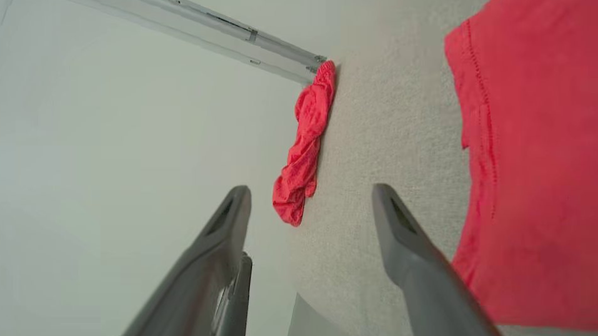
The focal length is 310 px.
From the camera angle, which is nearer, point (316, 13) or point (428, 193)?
point (428, 193)

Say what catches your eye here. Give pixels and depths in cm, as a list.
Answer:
- jersey [582,165]: 11.3 cm

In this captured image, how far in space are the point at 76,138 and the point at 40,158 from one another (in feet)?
0.39

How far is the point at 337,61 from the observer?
0.54 m

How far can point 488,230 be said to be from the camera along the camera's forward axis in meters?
0.14

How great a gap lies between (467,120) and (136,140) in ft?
3.49

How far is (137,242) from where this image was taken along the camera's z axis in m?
1.01

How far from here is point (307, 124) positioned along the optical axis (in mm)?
510

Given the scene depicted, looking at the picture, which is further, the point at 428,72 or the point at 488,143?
the point at 428,72

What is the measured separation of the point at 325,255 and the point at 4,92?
110.9cm

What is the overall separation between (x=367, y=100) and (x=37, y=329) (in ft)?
3.83

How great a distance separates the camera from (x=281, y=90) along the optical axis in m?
1.22

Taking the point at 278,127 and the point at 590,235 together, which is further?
the point at 278,127

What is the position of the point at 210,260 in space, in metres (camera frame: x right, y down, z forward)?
(-0.022, 0.023, 0.077)

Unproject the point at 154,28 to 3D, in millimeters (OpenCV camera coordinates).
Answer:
(-505, -489, 1073)

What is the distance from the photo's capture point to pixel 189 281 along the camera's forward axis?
0.07m

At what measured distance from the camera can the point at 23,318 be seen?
2.908 feet

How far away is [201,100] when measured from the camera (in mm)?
1111
